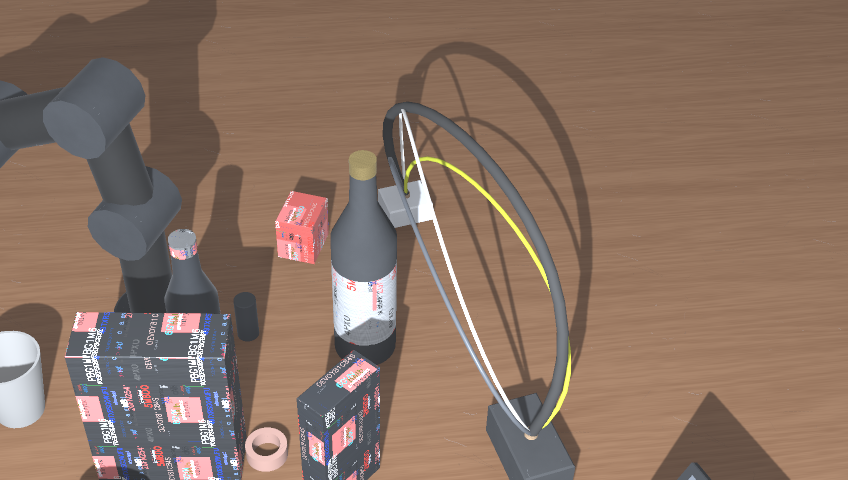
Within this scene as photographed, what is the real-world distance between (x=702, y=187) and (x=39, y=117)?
3.023ft

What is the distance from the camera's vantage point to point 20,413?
1390 millimetres

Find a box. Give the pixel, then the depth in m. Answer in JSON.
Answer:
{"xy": [158, 395], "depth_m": 1.258}

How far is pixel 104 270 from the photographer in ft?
5.233

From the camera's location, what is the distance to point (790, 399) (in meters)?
1.469

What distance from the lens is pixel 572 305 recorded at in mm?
1571

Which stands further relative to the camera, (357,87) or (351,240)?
(357,87)

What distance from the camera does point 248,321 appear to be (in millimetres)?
1487

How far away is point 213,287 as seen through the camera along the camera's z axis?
1374mm

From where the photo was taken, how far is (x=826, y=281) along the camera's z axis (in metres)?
1.613

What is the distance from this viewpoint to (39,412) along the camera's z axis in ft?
4.645

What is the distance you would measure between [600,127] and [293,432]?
2.324ft

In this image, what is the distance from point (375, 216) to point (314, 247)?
0.873 ft

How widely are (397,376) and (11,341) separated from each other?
451mm

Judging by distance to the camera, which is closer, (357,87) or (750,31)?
(357,87)

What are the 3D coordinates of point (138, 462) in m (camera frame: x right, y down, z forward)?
(-0.314, 0.245, 1.339)

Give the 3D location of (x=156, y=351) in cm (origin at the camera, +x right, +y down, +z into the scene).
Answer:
(-26.8, 11.2, 122.1)
